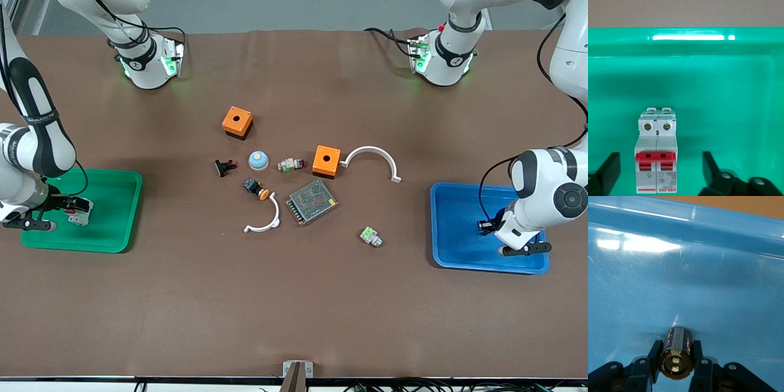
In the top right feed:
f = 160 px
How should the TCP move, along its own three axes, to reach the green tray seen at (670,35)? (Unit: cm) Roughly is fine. right by 1, up by 12, back by 1
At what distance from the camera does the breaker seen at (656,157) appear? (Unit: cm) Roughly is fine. 13
